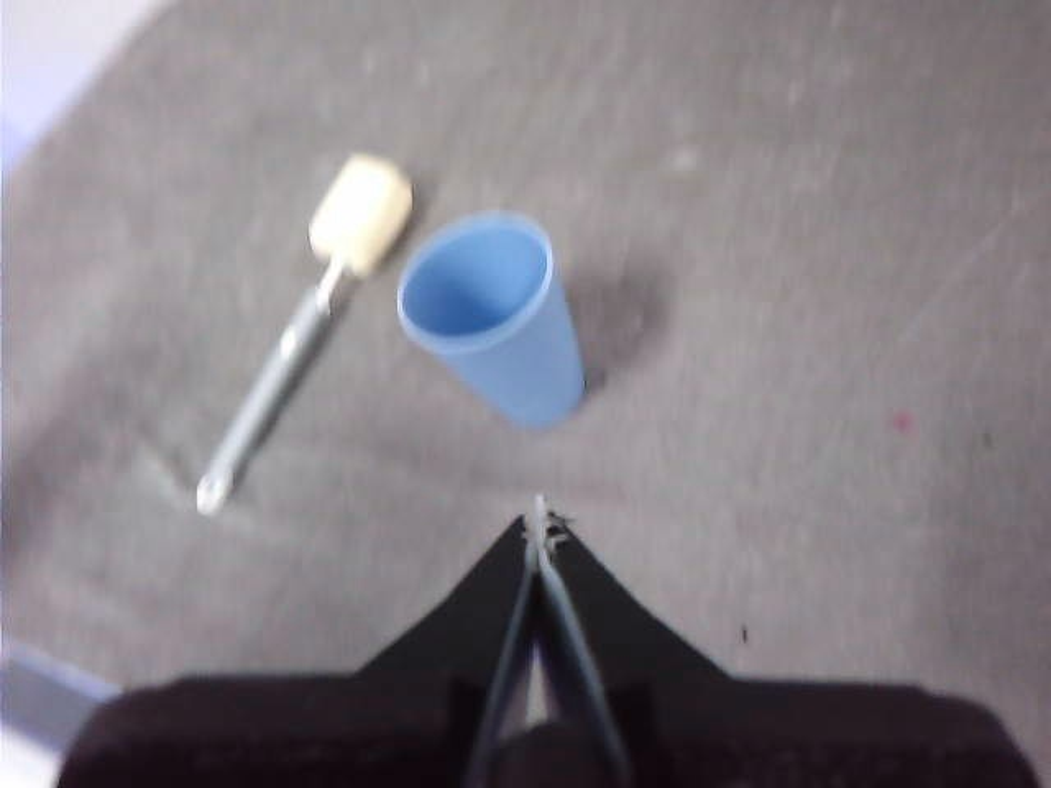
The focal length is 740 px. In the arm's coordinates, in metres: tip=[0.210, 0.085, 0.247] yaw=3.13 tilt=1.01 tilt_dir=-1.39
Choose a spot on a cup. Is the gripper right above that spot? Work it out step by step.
Cup: pixel (480, 294)
Spot straight below the gripper: (686, 761)
Error right in the image ≈ -0.084 m
Error up in the image ≈ 0.231 m
Image right, in the arm's axes = (cos(yaw), sin(yaw)) = (cos(3.13), sin(3.13)) = (-1.000, 0.012)
Image up, in the arm's axes = (-sin(yaw), cos(yaw)) = (-0.012, -1.000)
Move = error right · image right + error up · image up = -0.084 · (-1.000, 0.012) + 0.231 · (-0.012, -1.000) = (0.081, -0.232) m
Target = tip + move = (0.210, 0.085) + (0.081, -0.232) = (0.291, -0.147) m
Distance to move = √(0.081² + (-0.232)²) = 0.246 m
Lined up (within 0.02 m)? 0.246 ≥ 0.02, so no
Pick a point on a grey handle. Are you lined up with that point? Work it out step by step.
Grey handle: pixel (307, 324)
Spot straight below the gripper: (686, 761)
Error right in the image ≈ -0.234 m
Error up in the image ≈ 0.283 m
Image right, in the arm's axes = (cos(yaw), sin(yaw)) = (cos(3.13), sin(3.13)) = (-1.000, 0.012)
Image up, in the arm's axes = (-sin(yaw), cos(yaw)) = (-0.012, -1.000)
Move = error right · image right + error up · image up = -0.234 · (-1.000, 0.012) + 0.283 · (-0.012, -1.000) = (0.231, -0.286) m
Target = tip + move = (0.210, 0.085) + (0.231, -0.286) = (0.441, -0.201) m
Distance to move = √(0.231² + (-0.286)²) = 0.368 m
Lined up (within 0.02 m)? 0.368 ≥ 0.02, so no
